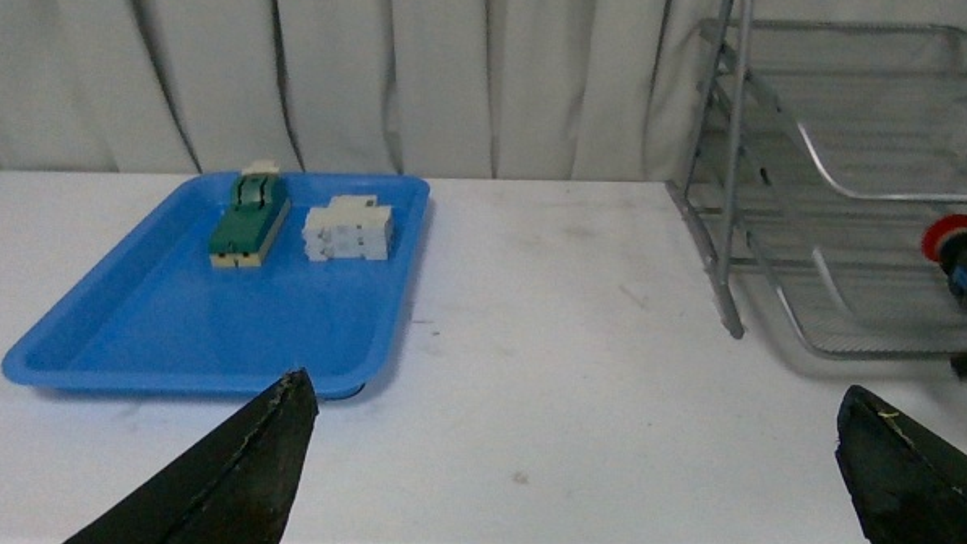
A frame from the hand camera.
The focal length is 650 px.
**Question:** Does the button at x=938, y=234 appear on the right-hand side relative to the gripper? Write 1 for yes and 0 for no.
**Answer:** 1

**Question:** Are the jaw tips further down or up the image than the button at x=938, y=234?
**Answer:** down

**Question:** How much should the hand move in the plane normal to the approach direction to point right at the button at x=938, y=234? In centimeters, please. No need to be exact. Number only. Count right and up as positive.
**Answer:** [29, -15]

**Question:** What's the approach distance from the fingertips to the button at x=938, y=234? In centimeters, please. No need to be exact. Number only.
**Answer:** 31

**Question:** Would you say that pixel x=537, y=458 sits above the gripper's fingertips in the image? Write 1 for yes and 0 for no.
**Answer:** 0

